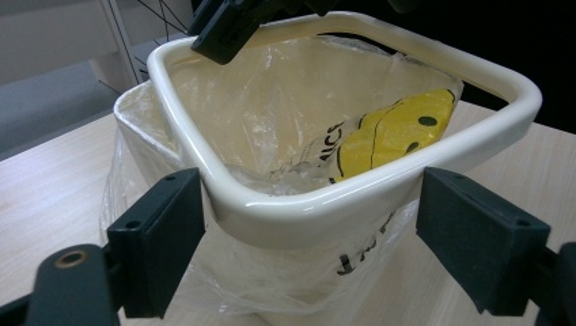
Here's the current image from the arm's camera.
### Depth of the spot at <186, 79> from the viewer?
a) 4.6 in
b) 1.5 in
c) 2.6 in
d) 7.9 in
d

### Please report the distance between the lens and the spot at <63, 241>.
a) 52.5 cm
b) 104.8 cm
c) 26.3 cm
c

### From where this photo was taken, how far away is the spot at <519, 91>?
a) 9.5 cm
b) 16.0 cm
b

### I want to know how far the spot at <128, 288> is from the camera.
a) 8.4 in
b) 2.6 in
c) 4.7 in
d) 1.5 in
b

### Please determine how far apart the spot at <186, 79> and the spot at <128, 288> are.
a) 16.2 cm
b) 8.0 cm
a

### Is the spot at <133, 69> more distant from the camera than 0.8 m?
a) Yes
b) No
a

